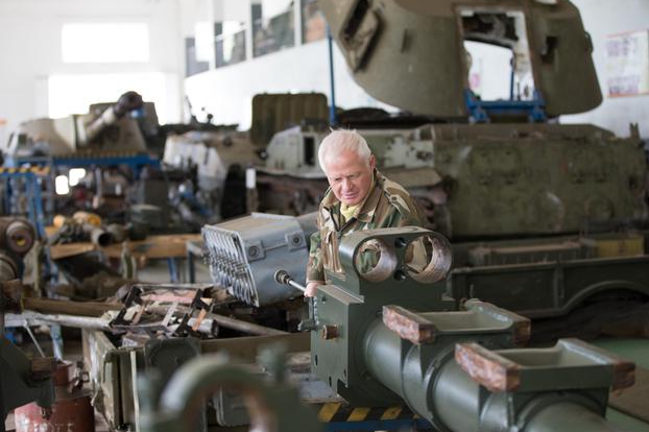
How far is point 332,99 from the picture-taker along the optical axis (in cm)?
863

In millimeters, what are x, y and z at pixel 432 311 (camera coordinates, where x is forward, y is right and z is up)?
(2690, 301, -266)

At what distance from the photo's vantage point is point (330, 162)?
3387 mm

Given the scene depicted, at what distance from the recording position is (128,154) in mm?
13578

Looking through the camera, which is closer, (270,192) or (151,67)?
(270,192)

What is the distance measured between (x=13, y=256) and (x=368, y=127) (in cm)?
369

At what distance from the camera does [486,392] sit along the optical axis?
1784 millimetres

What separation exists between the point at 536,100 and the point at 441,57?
3.10 feet

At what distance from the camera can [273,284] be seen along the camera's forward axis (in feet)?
15.7

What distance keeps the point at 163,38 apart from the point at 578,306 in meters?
25.9

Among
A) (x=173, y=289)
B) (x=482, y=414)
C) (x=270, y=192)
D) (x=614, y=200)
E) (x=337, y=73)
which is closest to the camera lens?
(x=482, y=414)

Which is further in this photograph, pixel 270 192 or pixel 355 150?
pixel 270 192

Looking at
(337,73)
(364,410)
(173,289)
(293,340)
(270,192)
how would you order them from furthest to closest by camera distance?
(337,73) → (270,192) → (173,289) → (293,340) → (364,410)

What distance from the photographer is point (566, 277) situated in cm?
678

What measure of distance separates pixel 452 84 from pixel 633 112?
3698 millimetres

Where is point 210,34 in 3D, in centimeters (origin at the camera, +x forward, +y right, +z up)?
(2929, -346, 549)

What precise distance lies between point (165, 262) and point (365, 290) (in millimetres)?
11278

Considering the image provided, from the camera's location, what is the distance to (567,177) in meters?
7.50

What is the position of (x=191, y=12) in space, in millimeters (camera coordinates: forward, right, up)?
(30443, -4194, 6430)

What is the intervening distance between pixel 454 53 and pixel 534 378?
686 centimetres

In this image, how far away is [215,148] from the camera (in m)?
11.2

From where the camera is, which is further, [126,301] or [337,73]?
[337,73]

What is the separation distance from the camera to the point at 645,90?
35.5 ft
